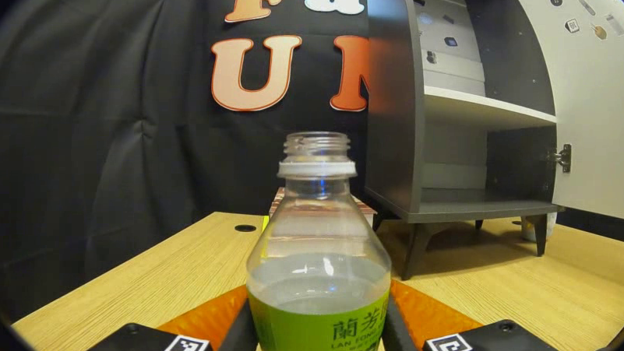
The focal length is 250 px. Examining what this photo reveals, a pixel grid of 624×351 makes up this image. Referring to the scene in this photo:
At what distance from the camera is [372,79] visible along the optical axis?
1.983 feet

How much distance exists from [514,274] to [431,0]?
0.943m

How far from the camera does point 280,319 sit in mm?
85

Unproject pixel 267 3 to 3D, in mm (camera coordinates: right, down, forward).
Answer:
(-176, -737, 718)

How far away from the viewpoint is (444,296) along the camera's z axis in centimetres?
30.3

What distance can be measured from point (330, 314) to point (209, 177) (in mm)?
814

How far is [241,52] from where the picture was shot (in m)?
0.721

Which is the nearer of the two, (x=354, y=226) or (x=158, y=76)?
(x=354, y=226)

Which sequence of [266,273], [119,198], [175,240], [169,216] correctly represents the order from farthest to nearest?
[169,216]
[119,198]
[175,240]
[266,273]

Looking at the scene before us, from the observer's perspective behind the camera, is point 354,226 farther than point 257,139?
No

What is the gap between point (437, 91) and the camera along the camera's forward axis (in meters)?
0.318

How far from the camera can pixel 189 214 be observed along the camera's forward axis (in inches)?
32.03

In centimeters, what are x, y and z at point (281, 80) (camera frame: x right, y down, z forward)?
(-9.9, -34.2, 73.4)

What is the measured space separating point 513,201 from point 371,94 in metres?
0.465

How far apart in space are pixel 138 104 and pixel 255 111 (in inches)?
16.76

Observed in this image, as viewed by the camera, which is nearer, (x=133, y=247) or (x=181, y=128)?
(x=133, y=247)

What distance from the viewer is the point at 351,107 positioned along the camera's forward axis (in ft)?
2.417

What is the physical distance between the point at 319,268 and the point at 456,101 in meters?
0.373

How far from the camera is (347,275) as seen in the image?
89 mm

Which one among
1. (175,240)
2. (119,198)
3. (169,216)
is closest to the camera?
(175,240)

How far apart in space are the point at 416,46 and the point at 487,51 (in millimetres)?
495

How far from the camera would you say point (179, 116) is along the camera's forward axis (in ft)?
2.508

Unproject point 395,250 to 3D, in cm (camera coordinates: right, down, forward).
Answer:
(18.2, 18.9, 50.6)
